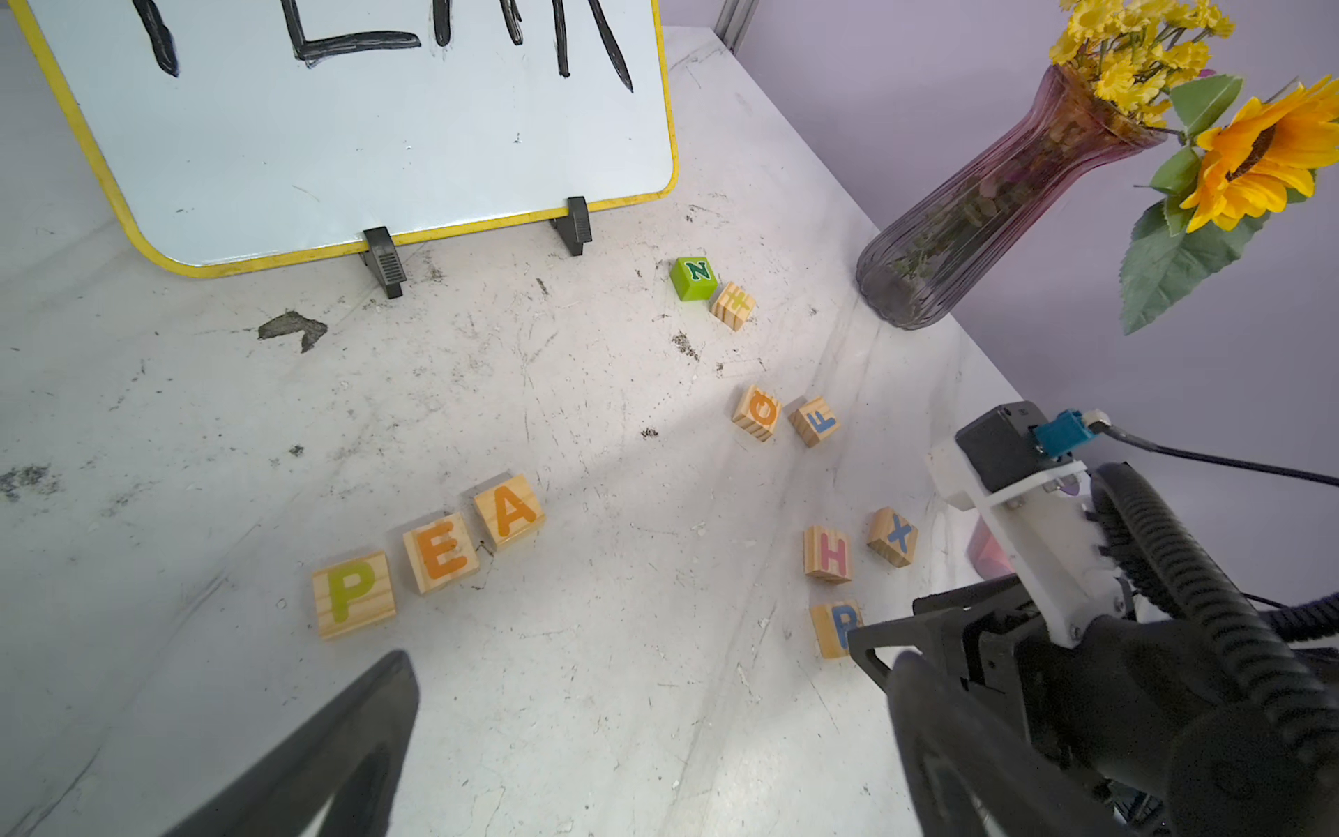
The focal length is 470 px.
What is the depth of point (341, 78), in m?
0.268
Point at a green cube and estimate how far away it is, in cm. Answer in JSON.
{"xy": [694, 280], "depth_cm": 38.7}
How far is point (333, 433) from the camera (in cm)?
26.0
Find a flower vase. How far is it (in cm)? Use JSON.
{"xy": [923, 263], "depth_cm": 45.3}
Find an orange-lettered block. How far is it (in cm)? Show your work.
Location: (509, 503)
Opposite edges: (496, 486), (522, 537)
Apparent size = √((522 − 496)² + (537 − 486)²) = 57 px
Physical size ≈ 3.0 cm
Distance from the camera = focal length × physical size / apparent size = 470 × 3.0 / 57 = 24.7 cm
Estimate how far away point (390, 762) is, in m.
0.087
